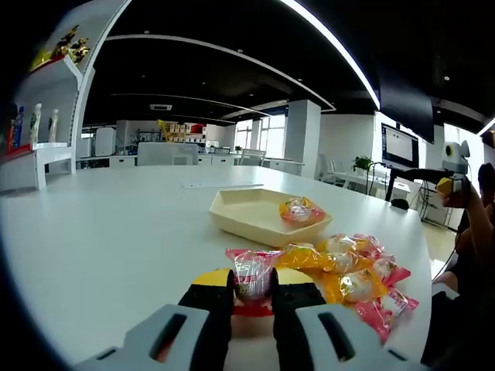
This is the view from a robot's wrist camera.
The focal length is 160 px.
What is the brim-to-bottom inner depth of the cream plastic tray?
29 mm
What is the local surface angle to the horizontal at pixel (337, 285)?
11 deg
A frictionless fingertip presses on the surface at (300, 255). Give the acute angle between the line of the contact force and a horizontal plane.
71 deg
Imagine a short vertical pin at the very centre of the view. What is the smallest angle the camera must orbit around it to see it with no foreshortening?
12 deg
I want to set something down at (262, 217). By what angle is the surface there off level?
2 deg
